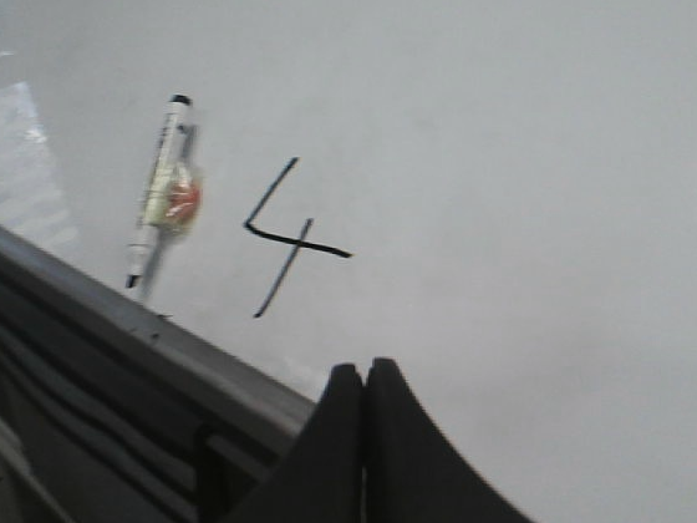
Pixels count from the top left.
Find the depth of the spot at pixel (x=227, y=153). About 39.9cm
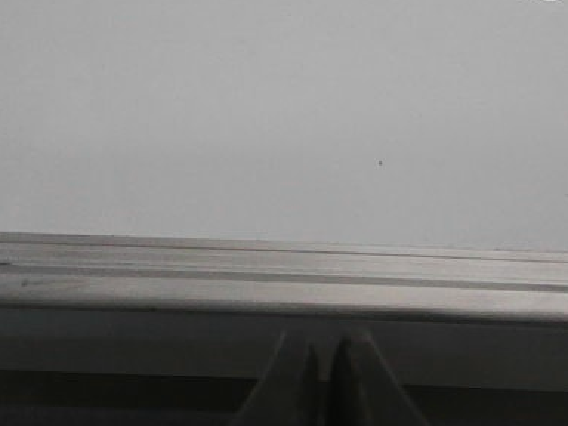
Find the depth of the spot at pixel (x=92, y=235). About 20.4cm
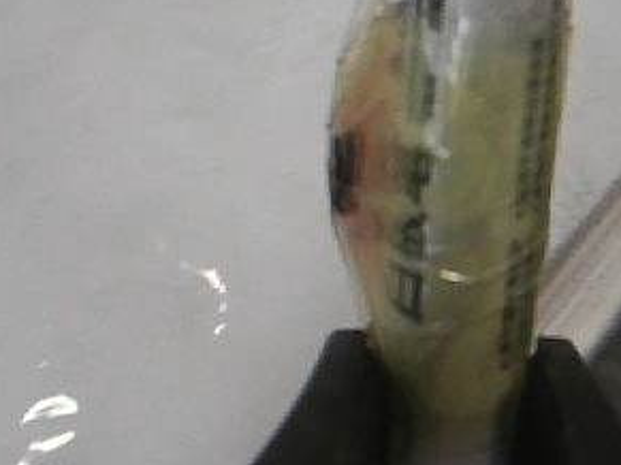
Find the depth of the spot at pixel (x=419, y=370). About 10.1cm
